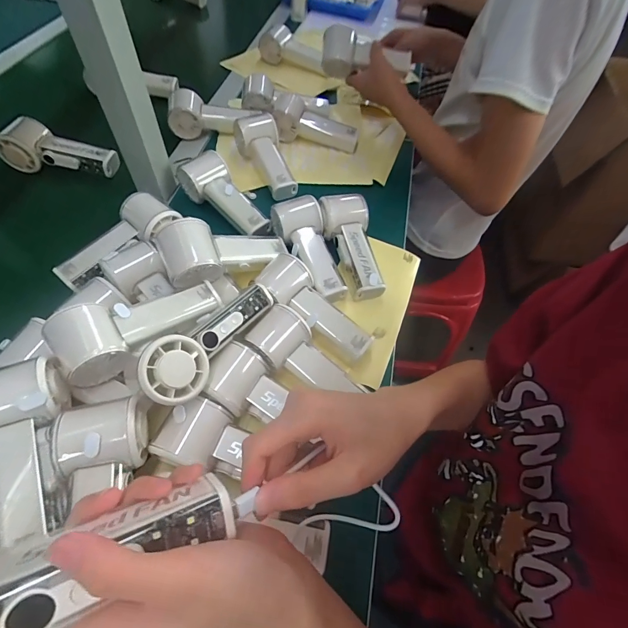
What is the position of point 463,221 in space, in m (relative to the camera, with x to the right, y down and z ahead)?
(0.277, -0.171, 0.665)

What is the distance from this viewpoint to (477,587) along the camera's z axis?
0.287 meters

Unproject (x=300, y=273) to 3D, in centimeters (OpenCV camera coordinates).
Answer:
(-1.6, -4.7, 41.7)

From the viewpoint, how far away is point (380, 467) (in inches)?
8.39

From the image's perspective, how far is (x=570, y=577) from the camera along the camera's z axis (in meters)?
0.215

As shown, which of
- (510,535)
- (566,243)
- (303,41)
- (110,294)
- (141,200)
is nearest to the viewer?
(510,535)

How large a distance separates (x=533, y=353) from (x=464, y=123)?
444 mm

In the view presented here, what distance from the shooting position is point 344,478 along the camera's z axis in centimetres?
20.3

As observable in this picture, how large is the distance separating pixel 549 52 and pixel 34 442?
62.6 cm

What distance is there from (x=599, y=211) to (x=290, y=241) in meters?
0.996

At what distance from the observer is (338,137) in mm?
609

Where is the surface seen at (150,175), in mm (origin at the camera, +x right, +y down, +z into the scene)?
(-219, -185, 482)

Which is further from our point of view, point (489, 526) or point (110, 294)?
point (110, 294)

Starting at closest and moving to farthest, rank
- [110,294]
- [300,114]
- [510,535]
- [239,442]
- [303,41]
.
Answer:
[510,535]
[239,442]
[110,294]
[300,114]
[303,41]

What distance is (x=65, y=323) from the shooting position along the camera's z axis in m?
0.311

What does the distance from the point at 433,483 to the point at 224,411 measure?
0.264 meters

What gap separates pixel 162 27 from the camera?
1.001 m

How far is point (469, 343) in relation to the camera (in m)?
1.274

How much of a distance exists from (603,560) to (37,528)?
14.23 inches

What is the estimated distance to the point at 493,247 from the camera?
1100 millimetres

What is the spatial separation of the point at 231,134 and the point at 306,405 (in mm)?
558

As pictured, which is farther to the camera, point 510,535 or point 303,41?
point 303,41
